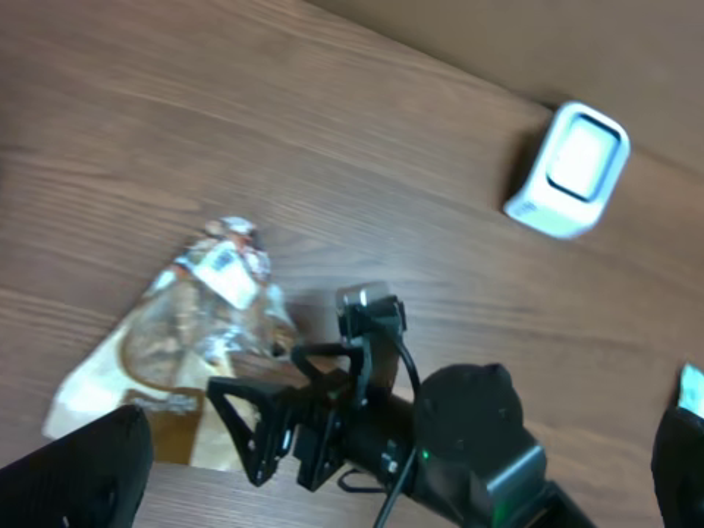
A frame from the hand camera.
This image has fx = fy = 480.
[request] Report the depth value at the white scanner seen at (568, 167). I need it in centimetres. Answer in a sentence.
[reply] Seen from the camera, the white scanner seen at (568, 167) lies at a depth of 48.7 cm.
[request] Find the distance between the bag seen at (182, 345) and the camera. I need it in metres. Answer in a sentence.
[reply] The camera sees the bag seen at (182, 345) at a depth of 0.396 m.
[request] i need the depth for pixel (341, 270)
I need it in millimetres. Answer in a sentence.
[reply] In camera coordinates, pixel (341, 270) has a depth of 489 mm.
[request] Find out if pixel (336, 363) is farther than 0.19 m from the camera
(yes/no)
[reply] Yes.
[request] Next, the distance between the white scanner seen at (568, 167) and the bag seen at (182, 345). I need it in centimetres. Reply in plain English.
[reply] Straight-line distance, the white scanner seen at (568, 167) to the bag seen at (182, 345): 41.2 cm.
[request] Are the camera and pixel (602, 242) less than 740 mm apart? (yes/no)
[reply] Yes.
